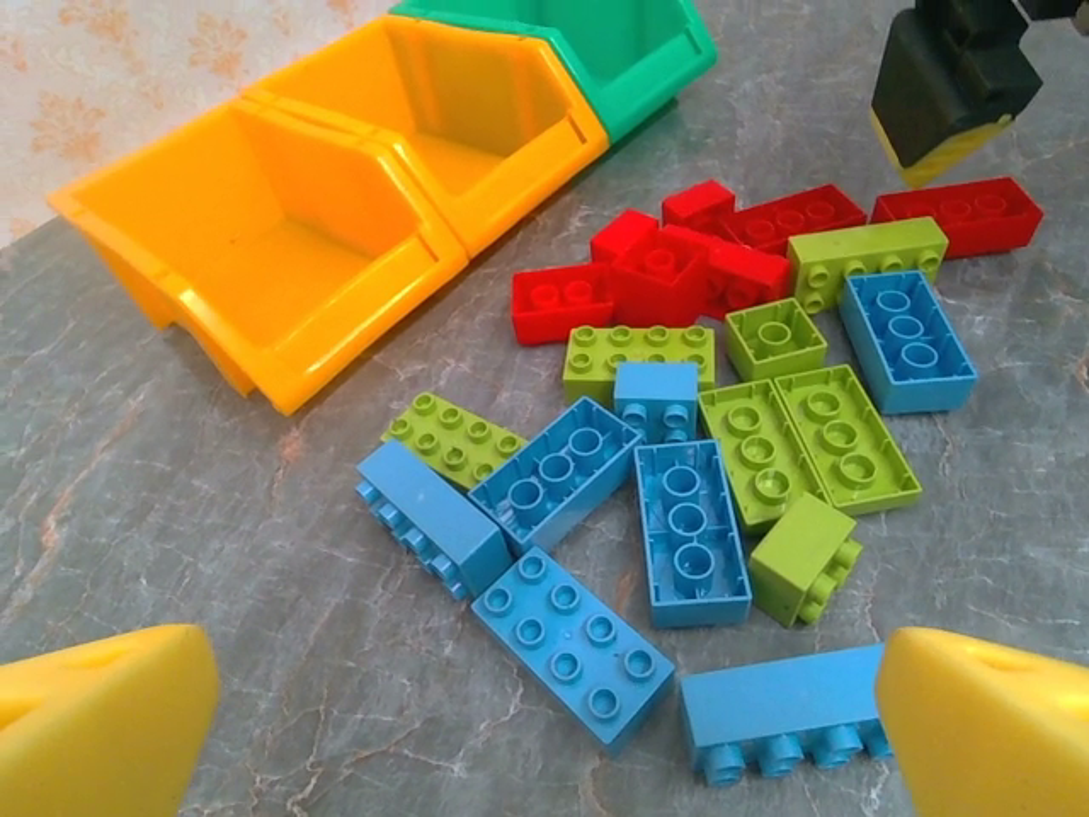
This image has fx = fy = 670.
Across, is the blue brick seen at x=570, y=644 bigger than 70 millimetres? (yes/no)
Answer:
No.
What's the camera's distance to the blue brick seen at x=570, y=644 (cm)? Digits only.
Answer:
21.4
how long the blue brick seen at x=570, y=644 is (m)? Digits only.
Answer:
0.064
